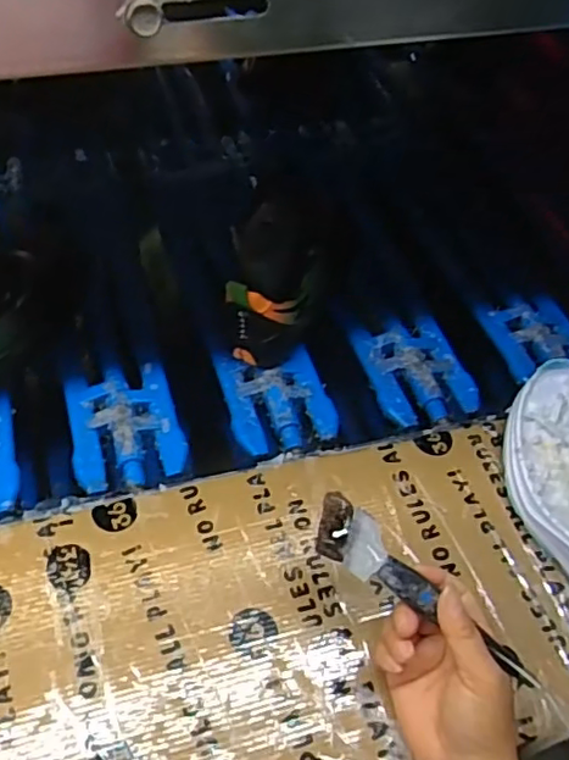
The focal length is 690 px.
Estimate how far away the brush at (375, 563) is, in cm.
42.5
